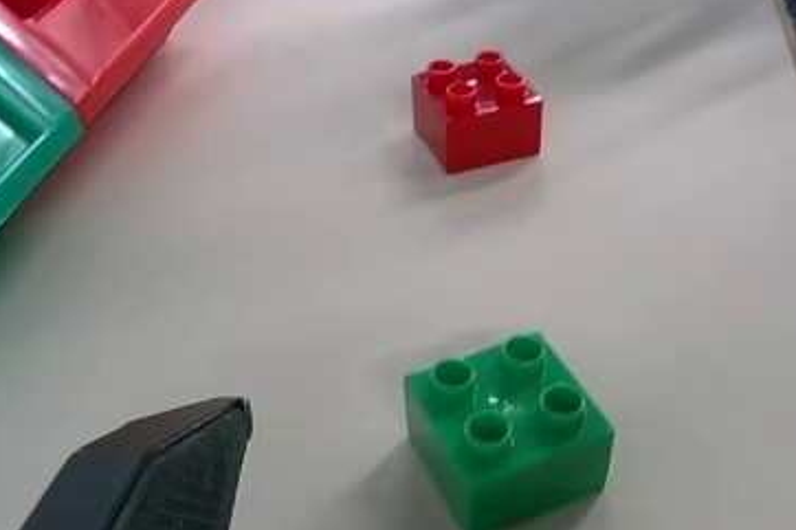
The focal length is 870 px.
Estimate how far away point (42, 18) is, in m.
0.242
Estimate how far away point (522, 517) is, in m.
0.170
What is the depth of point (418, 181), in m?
0.254
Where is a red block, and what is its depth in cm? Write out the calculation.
Location: (478, 111)
Edge pixels: (413, 123), (541, 98)
Size in pixels = √((541 - 413)² + (123 - 98)²) = 130 px
True size ≈ 4.0 cm
Distance from the camera = focal length · true size / size in pixels = 870 · 4.0 / 130 = 26.8 cm
